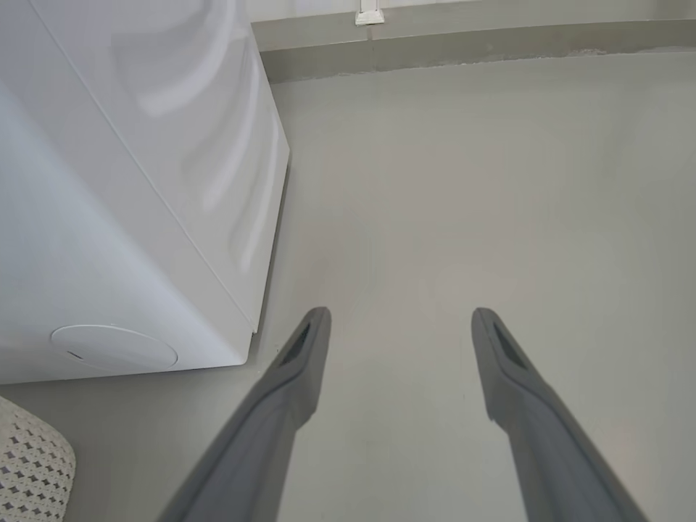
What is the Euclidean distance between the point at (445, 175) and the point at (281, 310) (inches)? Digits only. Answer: 13
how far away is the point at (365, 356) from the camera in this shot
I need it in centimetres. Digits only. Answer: 39
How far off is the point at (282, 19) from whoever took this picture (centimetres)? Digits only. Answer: 90
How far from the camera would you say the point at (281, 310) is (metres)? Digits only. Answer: 0.45
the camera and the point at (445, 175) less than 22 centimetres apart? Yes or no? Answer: No.
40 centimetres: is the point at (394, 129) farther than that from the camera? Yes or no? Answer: Yes.
